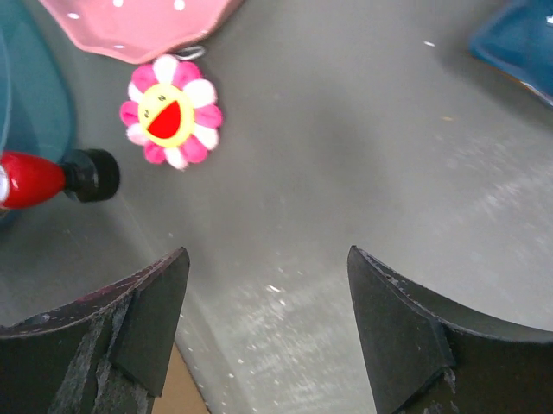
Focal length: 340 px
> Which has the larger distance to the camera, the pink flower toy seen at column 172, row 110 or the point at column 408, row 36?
the pink flower toy seen at column 172, row 110
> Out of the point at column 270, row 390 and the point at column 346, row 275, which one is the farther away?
the point at column 270, row 390
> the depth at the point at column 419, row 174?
roughly 18.7 cm
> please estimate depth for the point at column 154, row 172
roughly 24.8 cm
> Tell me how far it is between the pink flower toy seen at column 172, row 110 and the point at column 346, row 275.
roughly 15.1 cm
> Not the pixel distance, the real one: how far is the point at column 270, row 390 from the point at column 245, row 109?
roughly 19.6 cm
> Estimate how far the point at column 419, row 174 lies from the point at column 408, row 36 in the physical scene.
roughly 7.4 cm
